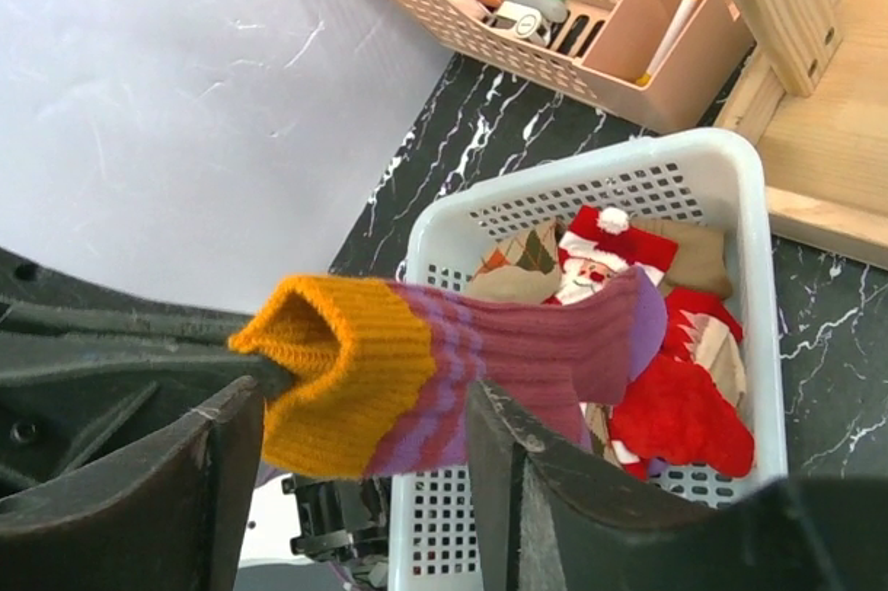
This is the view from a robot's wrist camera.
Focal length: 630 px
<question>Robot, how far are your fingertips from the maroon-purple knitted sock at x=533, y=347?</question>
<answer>8.8 centimetres</answer>
